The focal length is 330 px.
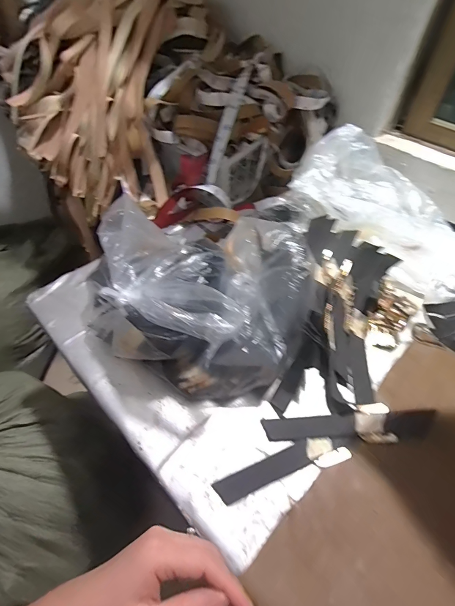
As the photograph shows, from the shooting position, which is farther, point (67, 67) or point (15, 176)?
point (15, 176)

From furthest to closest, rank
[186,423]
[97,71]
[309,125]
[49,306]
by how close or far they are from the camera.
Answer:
[309,125] > [97,71] > [49,306] > [186,423]

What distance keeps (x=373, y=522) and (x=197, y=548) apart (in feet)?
0.774

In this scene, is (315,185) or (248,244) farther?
(315,185)

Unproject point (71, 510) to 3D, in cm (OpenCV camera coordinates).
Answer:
(-31.9, 42.5, 67.0)

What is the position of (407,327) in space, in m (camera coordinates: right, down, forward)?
(0.307, 0.041, 0.557)

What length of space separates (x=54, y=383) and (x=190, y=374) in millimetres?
1040

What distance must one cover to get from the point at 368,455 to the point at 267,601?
0.199 metres

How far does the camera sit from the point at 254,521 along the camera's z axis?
1.246 feet

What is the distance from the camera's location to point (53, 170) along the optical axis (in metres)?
0.743

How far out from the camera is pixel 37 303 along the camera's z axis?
57.9 centimetres

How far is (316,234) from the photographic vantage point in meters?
0.598

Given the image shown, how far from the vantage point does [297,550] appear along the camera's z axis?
358mm

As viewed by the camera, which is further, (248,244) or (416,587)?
(248,244)

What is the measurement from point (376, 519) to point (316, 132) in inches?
28.20

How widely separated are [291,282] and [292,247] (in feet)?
0.193

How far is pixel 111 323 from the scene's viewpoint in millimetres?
453

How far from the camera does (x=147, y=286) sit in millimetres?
435

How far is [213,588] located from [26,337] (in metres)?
1.002

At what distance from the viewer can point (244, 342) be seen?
0.426 m

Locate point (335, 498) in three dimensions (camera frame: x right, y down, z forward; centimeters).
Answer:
(13.0, 23.4, 39.2)

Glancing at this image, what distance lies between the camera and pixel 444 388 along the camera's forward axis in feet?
1.615

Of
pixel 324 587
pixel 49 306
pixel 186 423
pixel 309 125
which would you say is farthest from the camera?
pixel 309 125
